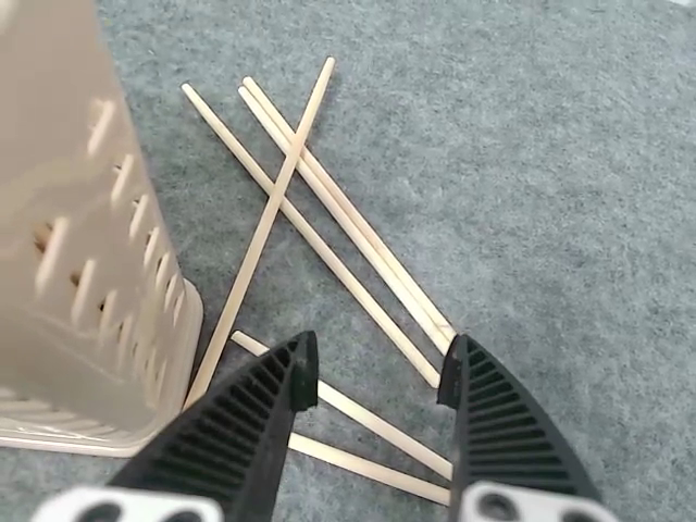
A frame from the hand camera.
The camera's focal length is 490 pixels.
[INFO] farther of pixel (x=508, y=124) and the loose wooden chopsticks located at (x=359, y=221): pixel (x=508, y=124)
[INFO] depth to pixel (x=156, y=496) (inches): 2.9
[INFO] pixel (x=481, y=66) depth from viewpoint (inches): 12.2
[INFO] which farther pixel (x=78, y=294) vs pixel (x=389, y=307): pixel (x=389, y=307)
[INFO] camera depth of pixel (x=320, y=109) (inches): 10.9
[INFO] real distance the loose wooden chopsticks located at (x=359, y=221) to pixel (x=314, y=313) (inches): 2.1
